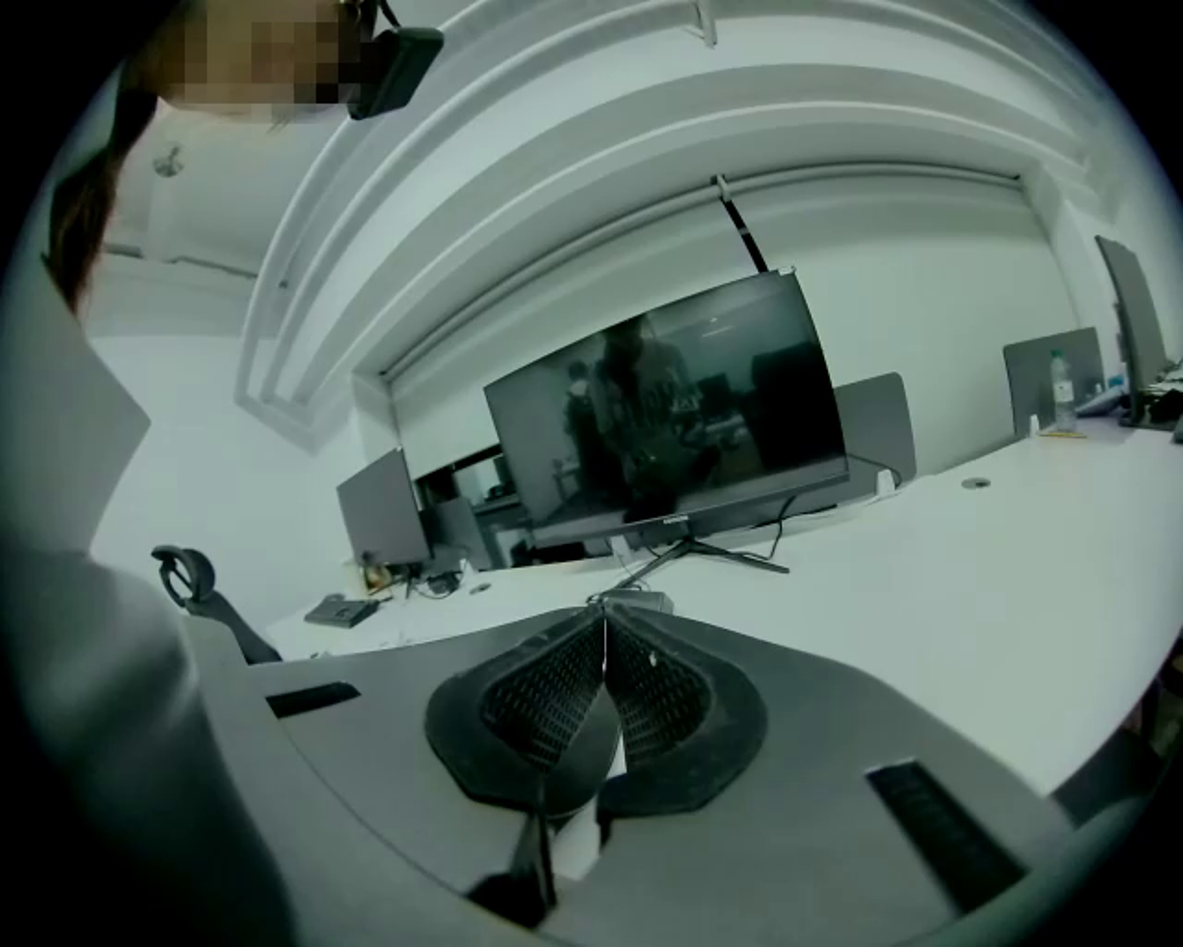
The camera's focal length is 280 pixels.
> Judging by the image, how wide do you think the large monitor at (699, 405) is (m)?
Measured across, the large monitor at (699, 405) comes to 0.363 m.
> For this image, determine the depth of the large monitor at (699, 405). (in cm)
The distance between the lens and the large monitor at (699, 405) is 41.8 cm.
